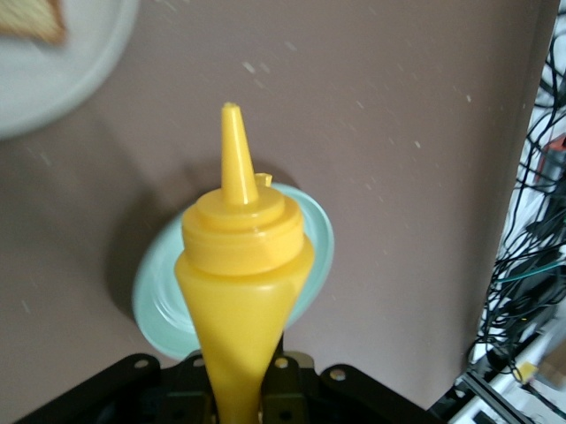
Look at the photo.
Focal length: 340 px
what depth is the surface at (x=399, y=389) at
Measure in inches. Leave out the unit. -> 31.5
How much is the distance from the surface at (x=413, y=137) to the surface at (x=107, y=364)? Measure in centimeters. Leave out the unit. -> 40.3
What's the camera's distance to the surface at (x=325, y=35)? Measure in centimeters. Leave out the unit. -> 28.2
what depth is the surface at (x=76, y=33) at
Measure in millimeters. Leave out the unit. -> 188
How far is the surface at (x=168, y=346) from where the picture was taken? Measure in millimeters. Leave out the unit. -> 321
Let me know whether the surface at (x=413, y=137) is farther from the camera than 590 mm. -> No.
